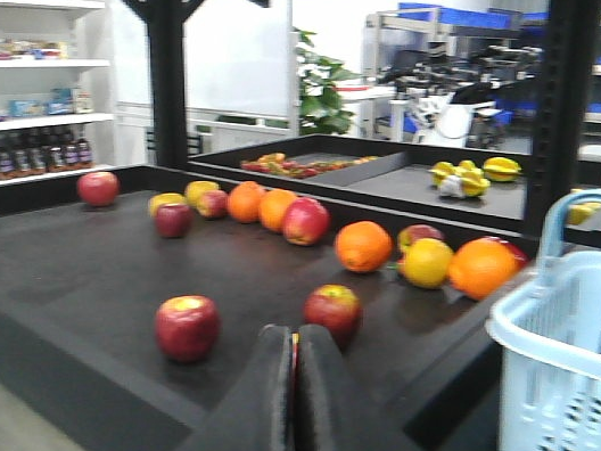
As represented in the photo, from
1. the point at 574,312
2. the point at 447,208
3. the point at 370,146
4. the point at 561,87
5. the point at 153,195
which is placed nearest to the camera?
the point at 574,312

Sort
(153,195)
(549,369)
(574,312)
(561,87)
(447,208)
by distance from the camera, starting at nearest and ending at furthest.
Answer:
(549,369)
(574,312)
(561,87)
(447,208)
(153,195)

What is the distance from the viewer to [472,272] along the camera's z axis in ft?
2.836

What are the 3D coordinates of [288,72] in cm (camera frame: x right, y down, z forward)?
(-4.7, -58.2, 214.3)

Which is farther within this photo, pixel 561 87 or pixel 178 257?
pixel 178 257

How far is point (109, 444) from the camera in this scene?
1.848 feet

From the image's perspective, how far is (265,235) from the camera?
122.5 centimetres

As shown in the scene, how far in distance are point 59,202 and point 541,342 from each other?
1.311 m

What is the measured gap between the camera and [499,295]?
0.739m

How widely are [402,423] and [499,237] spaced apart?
613mm

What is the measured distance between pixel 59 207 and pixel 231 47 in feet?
3.918

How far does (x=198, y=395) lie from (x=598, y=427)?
394mm

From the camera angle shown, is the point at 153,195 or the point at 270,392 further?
the point at 153,195

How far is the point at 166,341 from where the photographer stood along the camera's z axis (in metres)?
0.670

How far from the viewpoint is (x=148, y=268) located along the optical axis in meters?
1.017

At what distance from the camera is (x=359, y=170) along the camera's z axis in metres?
1.756

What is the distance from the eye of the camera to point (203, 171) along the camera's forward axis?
1632mm

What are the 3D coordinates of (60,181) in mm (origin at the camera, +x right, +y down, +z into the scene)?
(-614, -112, 1443)

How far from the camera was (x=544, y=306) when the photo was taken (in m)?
0.566

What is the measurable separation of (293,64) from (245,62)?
0.250 m

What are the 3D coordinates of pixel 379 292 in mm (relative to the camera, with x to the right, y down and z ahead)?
(129, 110, 923)

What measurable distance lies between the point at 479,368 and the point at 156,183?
47.55 inches

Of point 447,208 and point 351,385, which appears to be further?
point 447,208
